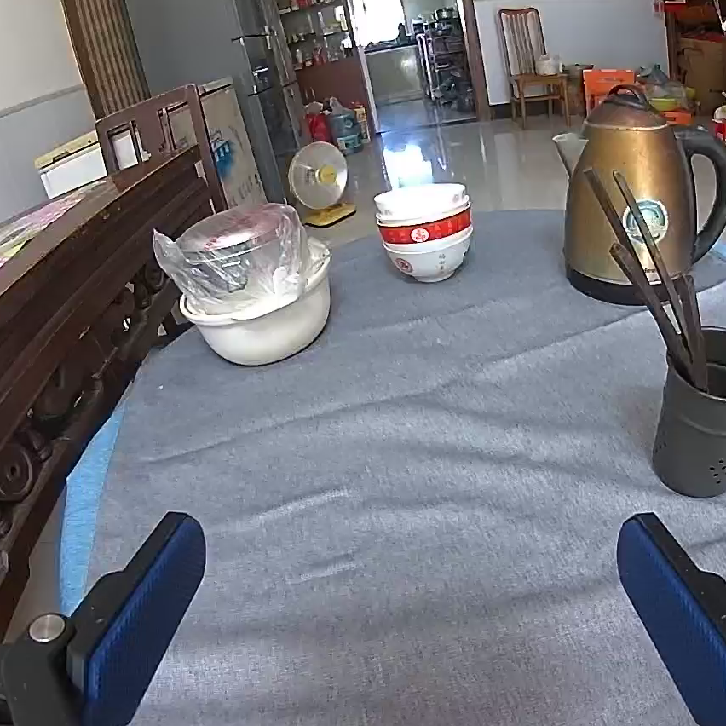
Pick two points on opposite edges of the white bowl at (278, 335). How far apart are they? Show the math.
Real span: about 14.9 cm
Opposite edges: (202, 337), (329, 301)
Span in the image = sqrt((329 - 202)^2 + (337 - 301)^2) = 132 px
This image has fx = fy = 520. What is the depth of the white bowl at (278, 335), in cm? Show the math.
Depth = focal length * real span / span in the image = 520 * 14.9 / 132 = 58.7 cm
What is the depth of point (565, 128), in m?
3.704
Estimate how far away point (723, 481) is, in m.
0.323
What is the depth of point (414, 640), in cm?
29.8
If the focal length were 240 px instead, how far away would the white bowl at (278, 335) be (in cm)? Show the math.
Depth = focal length * real span / span in the image = 240 * 14.9 / 132 = 27.1 cm
